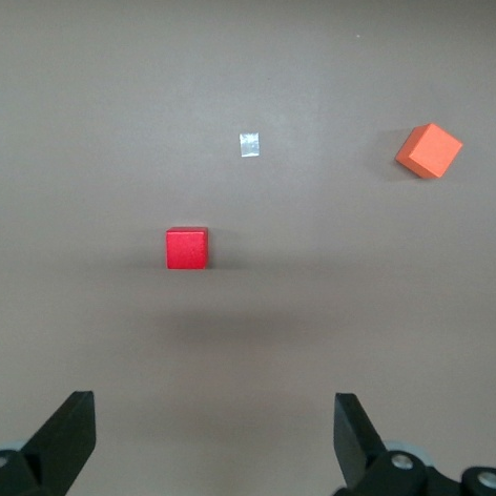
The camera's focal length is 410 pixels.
Numbering them 1 and 2 from the right in this photo, which gets number 1, the red block at [187, 248] or the orange-red cube at [428, 151]?
the orange-red cube
The orange-red cube at [428, 151] is not as close as the red block at [187, 248] to which side edge of the photo, right or left?
left
